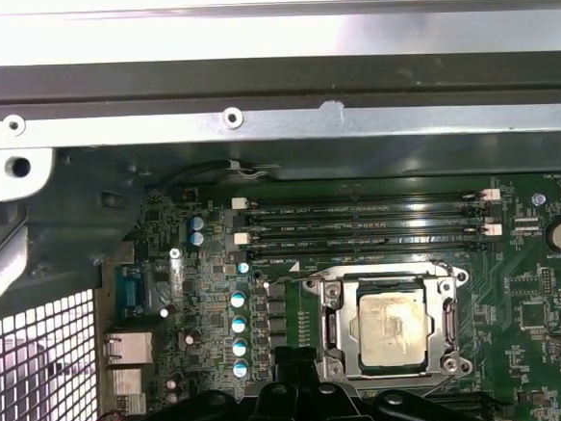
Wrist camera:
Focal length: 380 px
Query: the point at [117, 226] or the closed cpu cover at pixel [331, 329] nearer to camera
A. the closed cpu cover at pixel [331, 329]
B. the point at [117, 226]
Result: B. the point at [117, 226]
